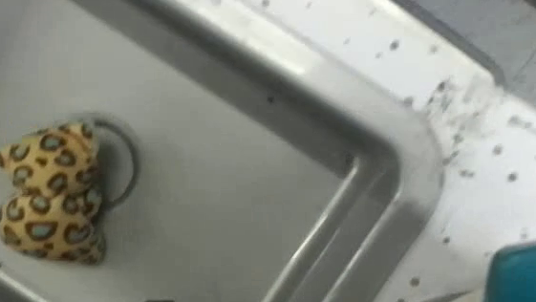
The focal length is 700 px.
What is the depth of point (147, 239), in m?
0.34
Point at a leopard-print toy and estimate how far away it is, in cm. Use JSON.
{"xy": [49, 162], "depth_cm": 29.8}
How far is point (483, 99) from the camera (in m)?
0.24
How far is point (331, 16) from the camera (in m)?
0.24
